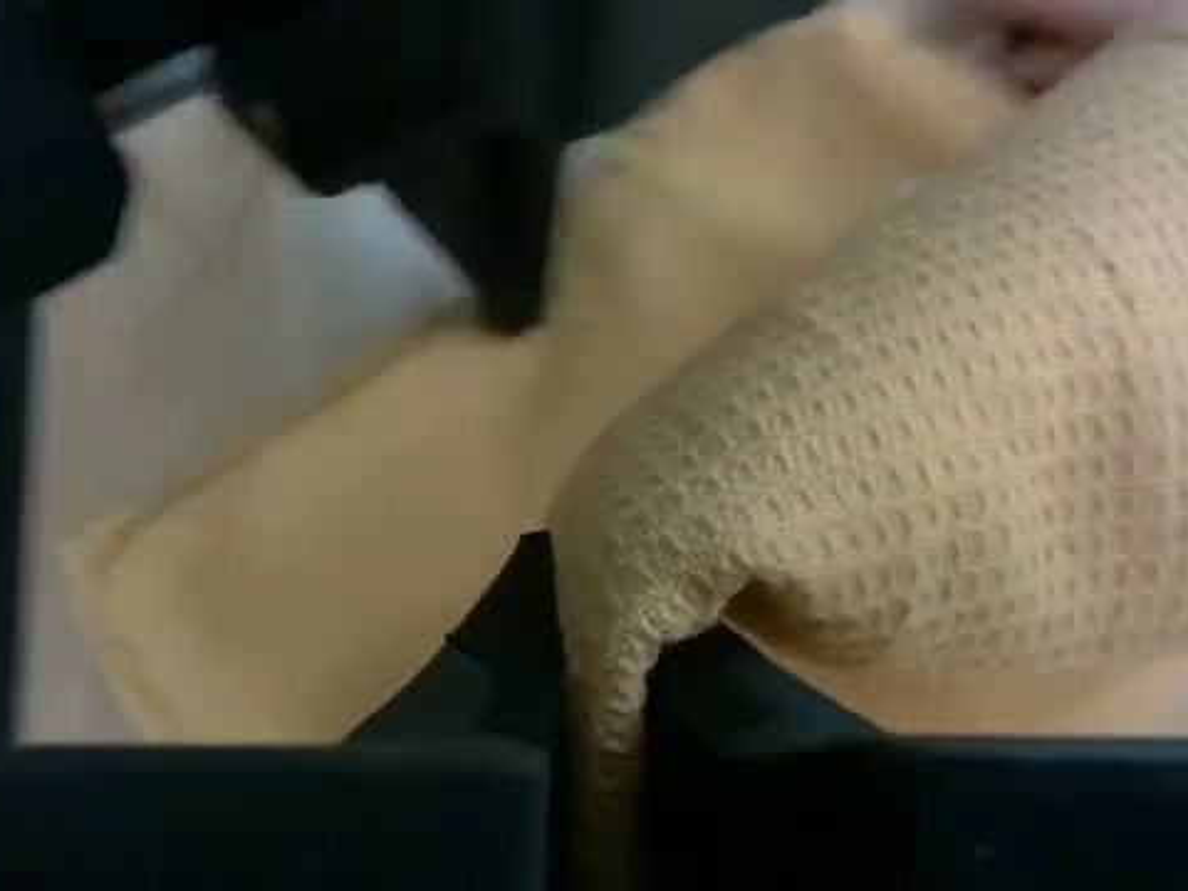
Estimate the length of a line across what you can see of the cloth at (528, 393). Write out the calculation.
True size: about 24.6 cm
Edges: (121, 703), (960, 65)
Size in pixels = sqrt((960 - 121)^2 + (703 - 65)^2) = 1054 px
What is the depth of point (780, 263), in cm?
18.8
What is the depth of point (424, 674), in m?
0.069
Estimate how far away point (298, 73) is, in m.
0.109
